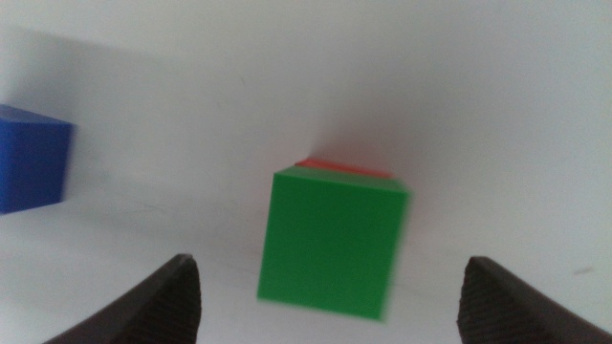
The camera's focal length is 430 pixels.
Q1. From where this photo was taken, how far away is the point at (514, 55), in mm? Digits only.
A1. 250

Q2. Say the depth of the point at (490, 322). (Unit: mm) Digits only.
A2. 101

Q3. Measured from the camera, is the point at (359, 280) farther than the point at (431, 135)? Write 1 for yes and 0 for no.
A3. 0

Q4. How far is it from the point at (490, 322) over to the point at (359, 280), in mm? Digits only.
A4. 77

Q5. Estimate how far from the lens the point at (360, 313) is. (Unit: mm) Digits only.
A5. 174

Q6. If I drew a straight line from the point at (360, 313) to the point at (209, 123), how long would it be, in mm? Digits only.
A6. 158

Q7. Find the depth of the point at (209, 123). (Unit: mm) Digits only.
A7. 276

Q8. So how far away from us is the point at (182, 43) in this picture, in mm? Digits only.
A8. 274

